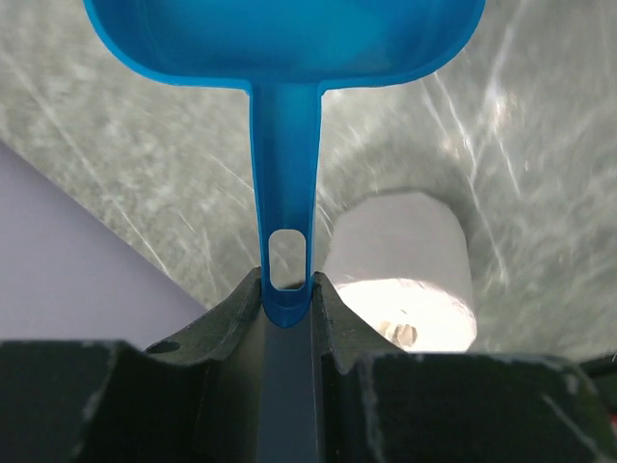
**The spot at pixel <366, 258> or the spot at pixel <562, 236>, farther from camera?**
The spot at pixel <562, 236>

**Estimate the real-world distance between the spot at pixel <562, 236> and the spot at pixel <366, 258>.**
0.170 m

**So how far away from us is the spot at pixel <328, 180> in this picture?**
0.329 m

**What's the depth of the spot at pixel <51, 47> in this frame?**
0.336 m

**Tell me the distance from the camera to the spot at pixel <325, 254>.**
0.377 m

